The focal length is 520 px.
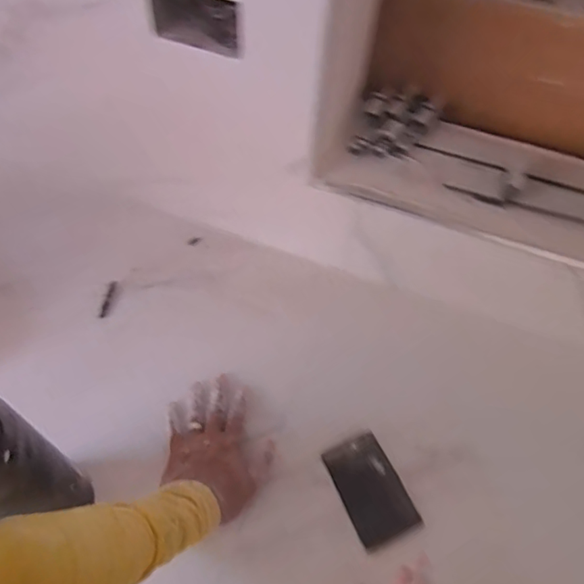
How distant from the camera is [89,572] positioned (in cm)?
40.1

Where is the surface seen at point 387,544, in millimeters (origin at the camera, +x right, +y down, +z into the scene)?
(102, 270, 560)

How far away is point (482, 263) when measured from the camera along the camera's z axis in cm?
63.5

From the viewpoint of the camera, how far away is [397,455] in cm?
61.0

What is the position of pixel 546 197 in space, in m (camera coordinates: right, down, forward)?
(0.306, -0.113, 0.628)

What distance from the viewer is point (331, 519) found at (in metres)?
0.573

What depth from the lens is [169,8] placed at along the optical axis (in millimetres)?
556

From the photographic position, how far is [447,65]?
0.702 metres

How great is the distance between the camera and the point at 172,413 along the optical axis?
2.040ft

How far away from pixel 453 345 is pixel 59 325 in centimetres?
51.1

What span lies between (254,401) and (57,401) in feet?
0.767

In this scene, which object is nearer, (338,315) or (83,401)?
(83,401)

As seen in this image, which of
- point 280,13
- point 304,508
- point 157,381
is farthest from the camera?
point 157,381

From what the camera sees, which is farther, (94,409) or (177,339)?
(177,339)

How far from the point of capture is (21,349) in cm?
66.5

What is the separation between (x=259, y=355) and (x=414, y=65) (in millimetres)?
447

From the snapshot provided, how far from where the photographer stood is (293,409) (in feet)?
2.111

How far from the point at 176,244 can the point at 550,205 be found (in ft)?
1.673

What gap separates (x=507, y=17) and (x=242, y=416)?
0.591 m

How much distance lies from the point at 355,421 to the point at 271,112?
377mm

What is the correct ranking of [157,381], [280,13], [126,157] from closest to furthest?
[280,13], [157,381], [126,157]

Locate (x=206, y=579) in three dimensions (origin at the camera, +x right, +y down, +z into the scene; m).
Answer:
(-0.089, 0.300, 0.545)

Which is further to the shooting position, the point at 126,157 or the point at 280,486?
the point at 126,157
